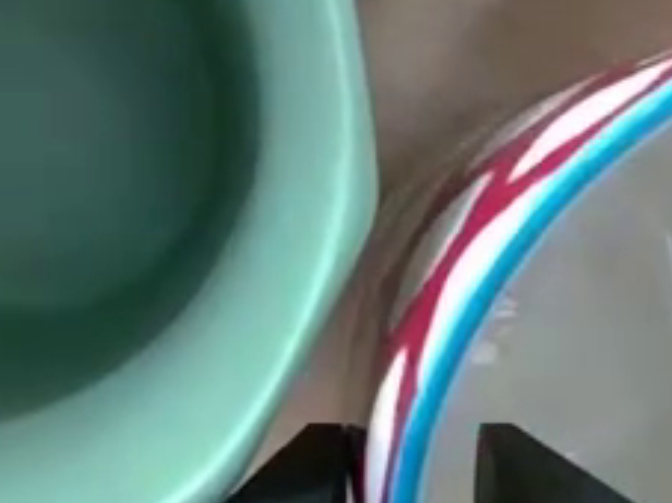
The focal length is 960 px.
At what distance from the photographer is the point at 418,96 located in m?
0.176

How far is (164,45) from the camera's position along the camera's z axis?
17.9 cm

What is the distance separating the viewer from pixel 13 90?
0.584 ft

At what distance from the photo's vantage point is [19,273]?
0.181m

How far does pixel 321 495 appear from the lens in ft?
0.272

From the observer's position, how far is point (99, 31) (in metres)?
0.178

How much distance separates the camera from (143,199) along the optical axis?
0.183 m

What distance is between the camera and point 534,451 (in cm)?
9.5

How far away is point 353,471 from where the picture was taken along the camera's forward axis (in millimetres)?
103
